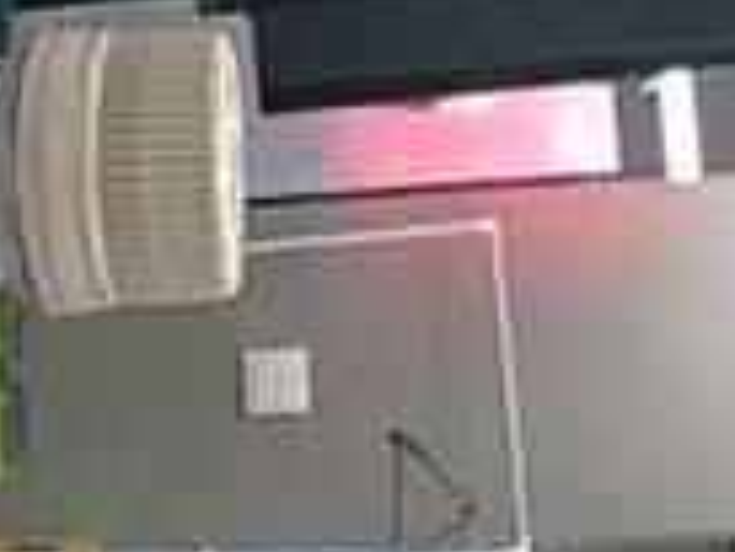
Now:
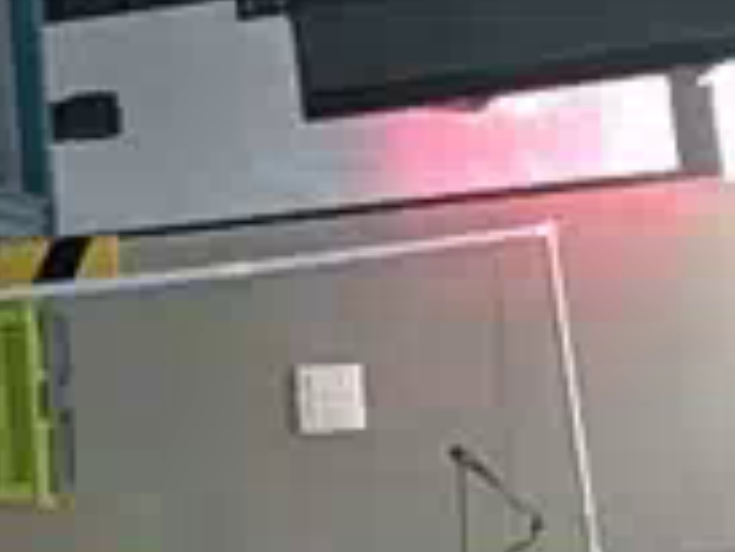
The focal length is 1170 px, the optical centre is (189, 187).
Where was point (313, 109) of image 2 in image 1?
[271, 104]
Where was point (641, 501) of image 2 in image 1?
[571, 488]
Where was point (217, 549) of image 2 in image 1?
[163, 523]
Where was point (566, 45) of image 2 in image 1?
[513, 52]
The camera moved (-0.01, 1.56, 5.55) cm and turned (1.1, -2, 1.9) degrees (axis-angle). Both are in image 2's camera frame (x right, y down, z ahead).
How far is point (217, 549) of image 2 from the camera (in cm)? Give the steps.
In image 1: (163, 523)
Lens distortion: small
Without the rotation = (163, 523) rotated by (-1.1, 2, -1.9) degrees = (215, 547)
Disparity in x = 215 − 217 = -2 px, too small to triangulate
Depth by eye ≈ 218.2 cm
